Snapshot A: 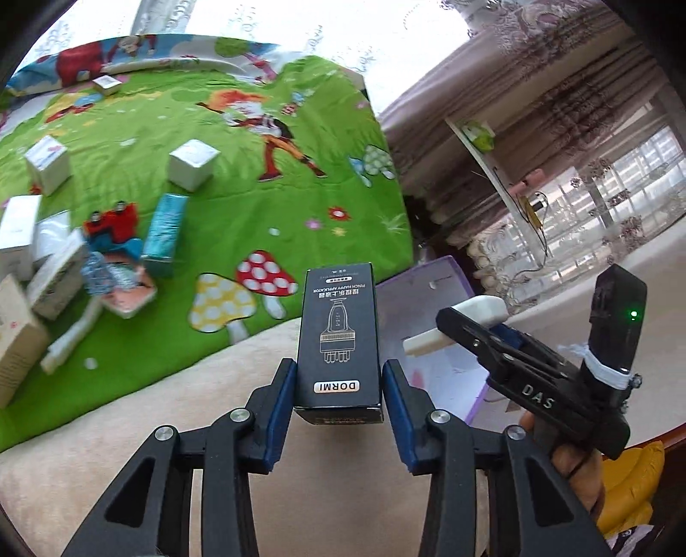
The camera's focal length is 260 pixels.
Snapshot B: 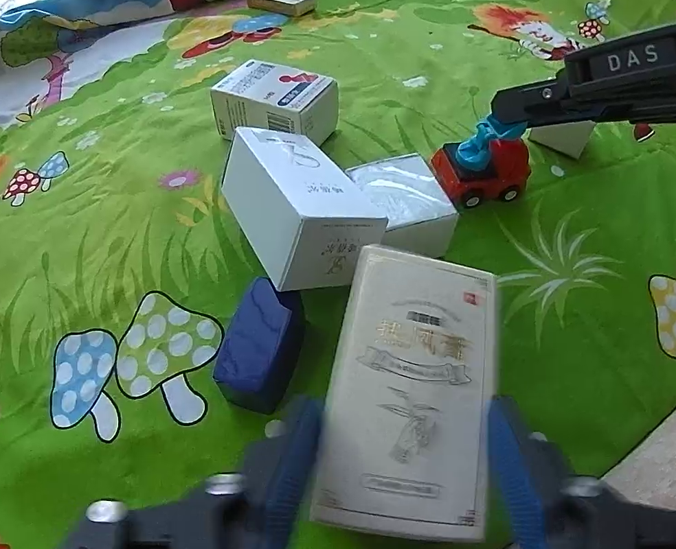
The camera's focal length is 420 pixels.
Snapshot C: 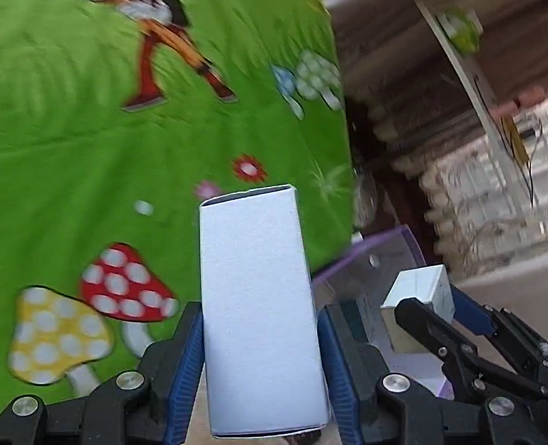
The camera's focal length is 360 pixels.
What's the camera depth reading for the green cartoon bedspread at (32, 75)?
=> approx. 20.0 cm
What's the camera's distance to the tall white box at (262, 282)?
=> approx. 11.1 cm
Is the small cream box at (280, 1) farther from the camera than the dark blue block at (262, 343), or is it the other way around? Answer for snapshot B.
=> the small cream box
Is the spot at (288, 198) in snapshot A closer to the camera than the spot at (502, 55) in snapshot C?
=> yep
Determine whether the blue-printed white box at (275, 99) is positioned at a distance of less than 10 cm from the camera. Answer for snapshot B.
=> nope
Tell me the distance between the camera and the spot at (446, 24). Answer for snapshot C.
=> approx. 79.8 cm
